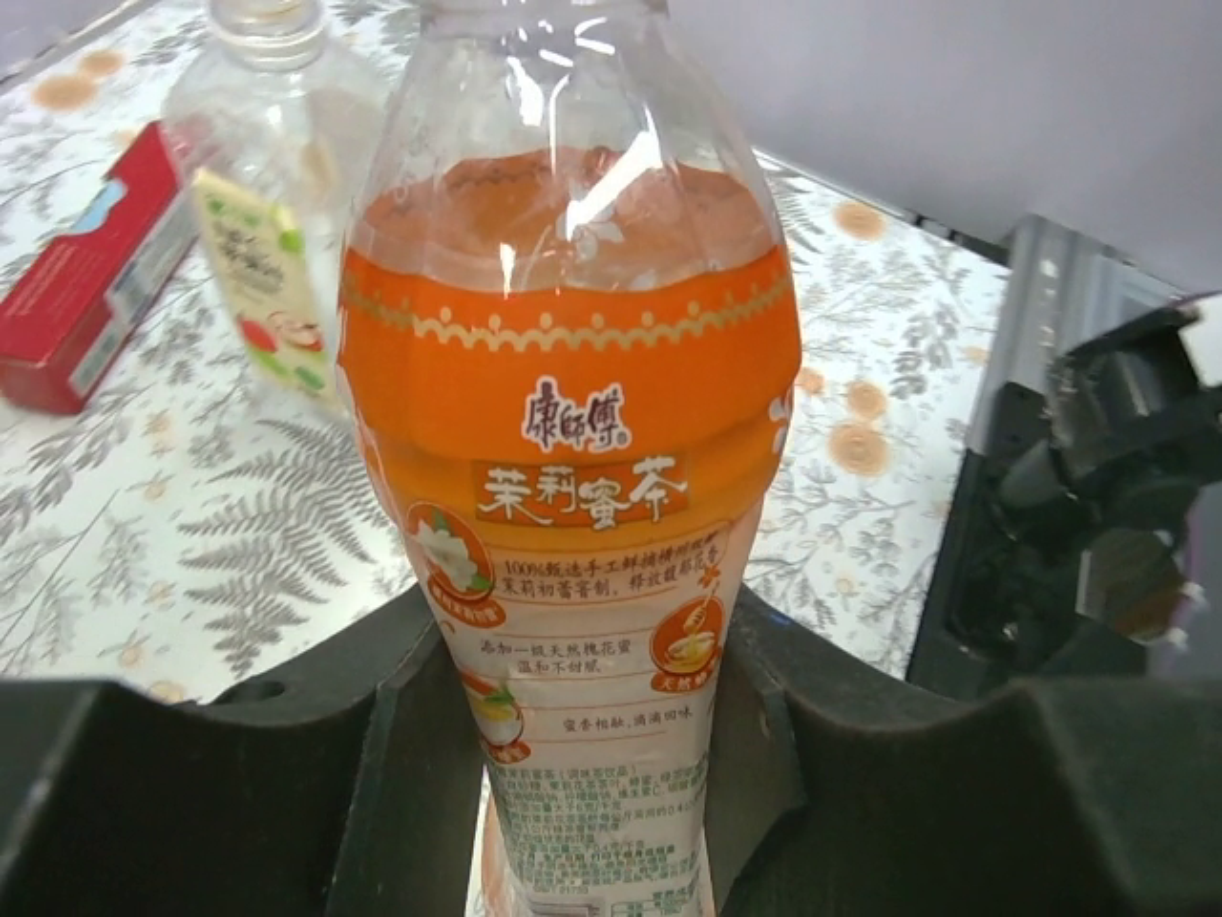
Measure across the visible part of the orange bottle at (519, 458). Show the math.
Actual size ≈ 4.4 cm
Endpoints: (365, 458), (778, 458)
Size in pixels = 778 - 365 = 413 px
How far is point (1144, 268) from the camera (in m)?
0.607
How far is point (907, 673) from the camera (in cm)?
40.5
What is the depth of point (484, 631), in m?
0.087
